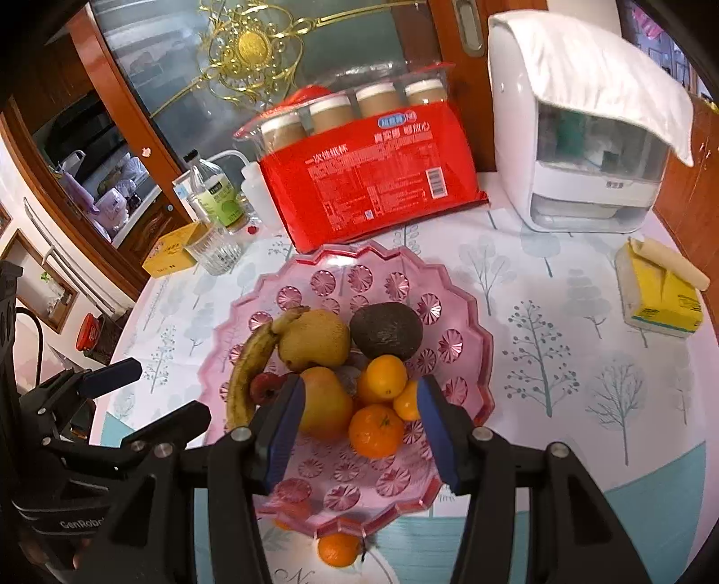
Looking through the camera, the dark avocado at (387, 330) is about 22.6 cm away.
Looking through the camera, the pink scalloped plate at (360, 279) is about 29.5 cm away.
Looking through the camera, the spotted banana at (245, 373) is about 23.6 cm away.
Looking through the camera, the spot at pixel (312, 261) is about 29.6 cm away.
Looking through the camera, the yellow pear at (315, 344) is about 24.0 cm away.
